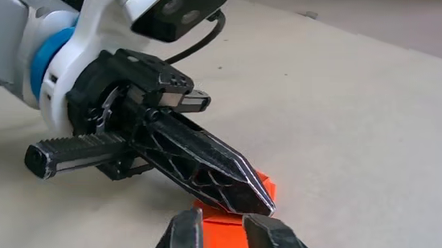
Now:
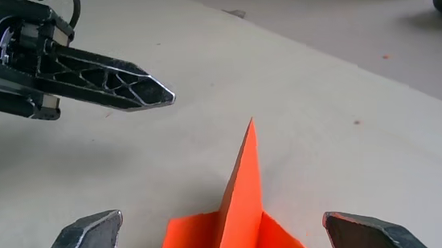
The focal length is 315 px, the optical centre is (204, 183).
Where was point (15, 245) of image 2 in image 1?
[71, 203]
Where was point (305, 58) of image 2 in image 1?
[380, 54]
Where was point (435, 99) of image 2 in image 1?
out of view
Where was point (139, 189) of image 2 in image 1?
hidden
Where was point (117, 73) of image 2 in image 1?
moved
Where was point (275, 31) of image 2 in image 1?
[345, 30]
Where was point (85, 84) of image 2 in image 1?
moved
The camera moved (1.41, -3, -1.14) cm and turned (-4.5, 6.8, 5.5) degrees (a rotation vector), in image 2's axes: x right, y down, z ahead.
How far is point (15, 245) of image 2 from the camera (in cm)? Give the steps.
In image 1: (71, 203)
Lens distortion: small
With the camera's turn undone = (71, 203) rotated by (4.5, -6.8, -5.5) degrees = (27, 194)
Disparity in y = 194 - 245 = -51 px
Pixels from centre = 194 - 183 = 11 px
Depth = (focal length * move down - pixels from centre * move ahead) / disparity = (315 * (-3) - 11 * (-1.14)) / (-51) = (-945 - (-12.54)) / (-51) = -932.46 / (-51) = 18.3 cm
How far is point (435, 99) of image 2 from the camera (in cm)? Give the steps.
In image 1: out of view, so can't triangulate
Estimated depth ~ 21.2 cm
